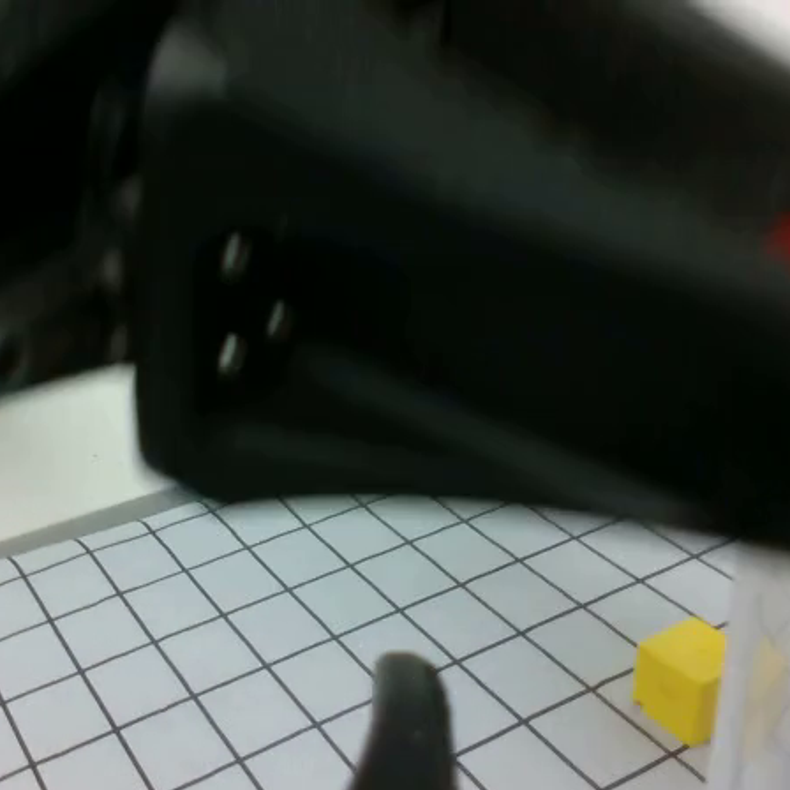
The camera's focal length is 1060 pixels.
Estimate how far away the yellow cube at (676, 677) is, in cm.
46.8
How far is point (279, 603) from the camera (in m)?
0.561
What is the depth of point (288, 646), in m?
0.532
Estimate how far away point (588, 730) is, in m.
0.469
